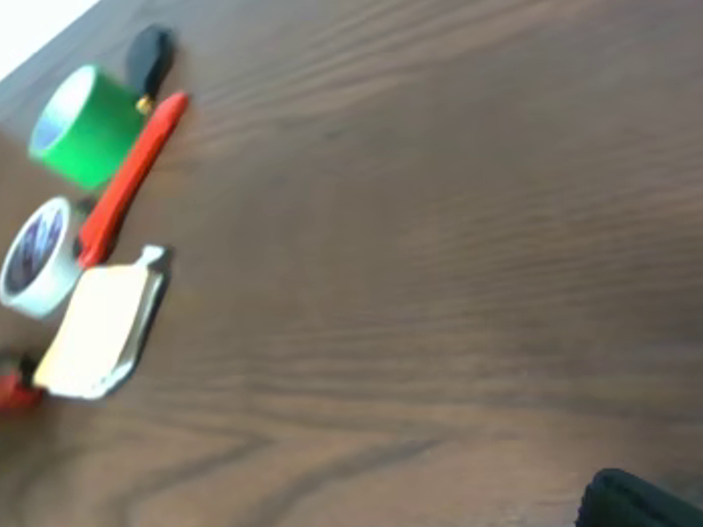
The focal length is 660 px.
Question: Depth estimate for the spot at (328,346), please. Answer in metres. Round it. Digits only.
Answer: 0.28

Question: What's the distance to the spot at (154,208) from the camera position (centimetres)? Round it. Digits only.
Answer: 43

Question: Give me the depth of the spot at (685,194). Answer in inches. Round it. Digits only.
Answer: 9

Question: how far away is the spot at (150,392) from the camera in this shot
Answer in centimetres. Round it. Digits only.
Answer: 34

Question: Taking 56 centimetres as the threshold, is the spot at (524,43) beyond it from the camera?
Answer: No.

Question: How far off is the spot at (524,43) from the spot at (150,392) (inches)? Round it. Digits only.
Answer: 10

